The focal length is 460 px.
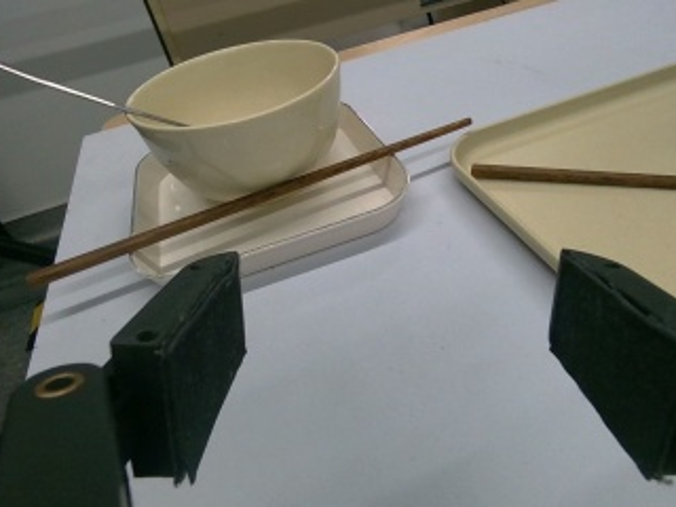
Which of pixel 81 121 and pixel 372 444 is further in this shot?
pixel 81 121

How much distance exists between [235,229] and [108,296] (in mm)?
74

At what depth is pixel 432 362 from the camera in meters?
0.177

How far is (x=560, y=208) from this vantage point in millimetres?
226

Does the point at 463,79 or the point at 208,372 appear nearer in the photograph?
the point at 208,372

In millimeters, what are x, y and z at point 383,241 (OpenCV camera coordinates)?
(23, -6, 235)

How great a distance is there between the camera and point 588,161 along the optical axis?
251 mm

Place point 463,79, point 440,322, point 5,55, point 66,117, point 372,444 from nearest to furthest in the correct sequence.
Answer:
point 372,444 < point 440,322 < point 463,79 < point 5,55 < point 66,117

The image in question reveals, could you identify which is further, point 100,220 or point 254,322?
point 100,220

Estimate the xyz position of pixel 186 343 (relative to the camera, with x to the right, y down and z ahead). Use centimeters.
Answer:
(-2.4, 1.4, 7.2)

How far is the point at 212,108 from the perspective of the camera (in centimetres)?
30.2

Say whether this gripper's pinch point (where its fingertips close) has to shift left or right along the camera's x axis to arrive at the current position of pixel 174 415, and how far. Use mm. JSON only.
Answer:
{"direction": "left", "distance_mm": 38}

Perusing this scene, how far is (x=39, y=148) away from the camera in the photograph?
1316 millimetres

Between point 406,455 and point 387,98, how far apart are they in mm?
284

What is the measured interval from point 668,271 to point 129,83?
1.403 meters

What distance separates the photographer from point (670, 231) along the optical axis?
20.3cm

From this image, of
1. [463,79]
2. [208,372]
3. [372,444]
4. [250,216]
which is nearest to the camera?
[208,372]

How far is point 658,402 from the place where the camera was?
0.069 metres

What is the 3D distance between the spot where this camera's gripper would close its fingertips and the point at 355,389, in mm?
77

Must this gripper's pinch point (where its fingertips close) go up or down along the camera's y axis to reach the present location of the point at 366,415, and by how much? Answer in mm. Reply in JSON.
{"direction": "down", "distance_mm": 52}

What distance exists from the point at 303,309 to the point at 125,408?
14.2cm

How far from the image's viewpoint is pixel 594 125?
0.277 metres

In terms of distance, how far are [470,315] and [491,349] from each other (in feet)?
0.060

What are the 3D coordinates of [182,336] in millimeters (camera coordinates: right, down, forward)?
(-24, 13, 71)

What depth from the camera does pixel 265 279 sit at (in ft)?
0.750

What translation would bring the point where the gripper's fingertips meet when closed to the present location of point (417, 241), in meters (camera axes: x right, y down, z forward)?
(0.026, -0.012, 0.118)

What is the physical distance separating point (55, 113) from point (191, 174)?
129.7 centimetres
